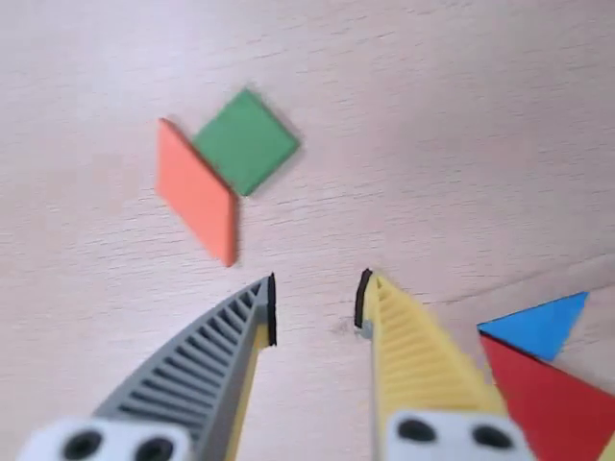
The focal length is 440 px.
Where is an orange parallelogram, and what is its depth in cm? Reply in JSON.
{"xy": [197, 190], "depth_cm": 20.3}
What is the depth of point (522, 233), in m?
0.192
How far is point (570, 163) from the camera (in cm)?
18.6
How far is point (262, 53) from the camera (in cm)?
19.8
